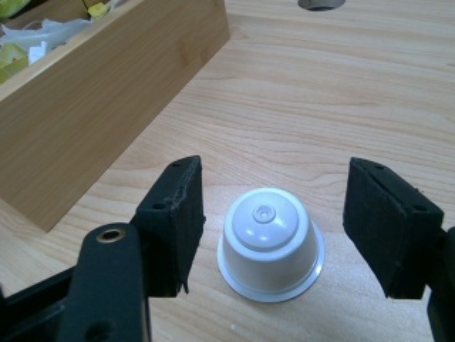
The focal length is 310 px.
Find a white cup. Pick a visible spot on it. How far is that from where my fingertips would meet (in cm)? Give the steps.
Where the fingertips would meet: at (273, 194), depth ~ 11.2 cm
White cup: at (269, 250), depth ~ 12.7 cm
Ahead = object depth - fingertip depth = 12.7 - 11.2 = 1.5 cm
Right of the fingertips ~ -0.1 cm
Down from the fingertips ~ 2.4 cm
Distance = sqrt(ahead**2 + right**2 + down**2) = sqrt(1.5**2 + (-0.1)**2 + 2.4**2) = 2.8 cm
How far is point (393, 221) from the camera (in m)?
0.074
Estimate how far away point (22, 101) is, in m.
0.150
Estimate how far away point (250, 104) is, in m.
0.232
